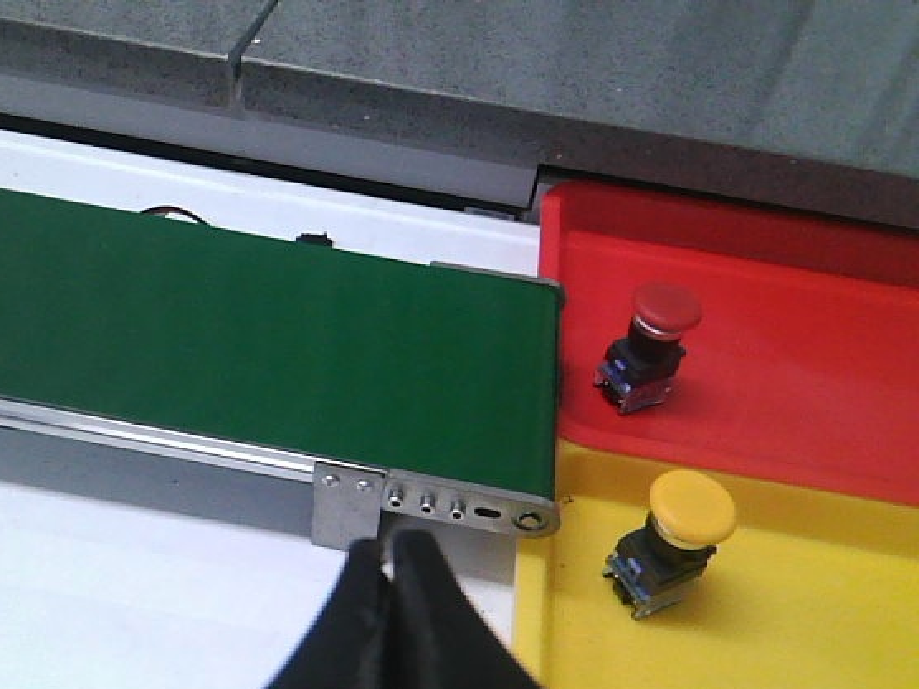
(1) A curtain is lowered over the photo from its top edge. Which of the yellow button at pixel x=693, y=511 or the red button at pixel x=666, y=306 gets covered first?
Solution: the red button
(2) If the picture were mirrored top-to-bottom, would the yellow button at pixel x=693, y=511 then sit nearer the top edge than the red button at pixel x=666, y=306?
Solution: yes
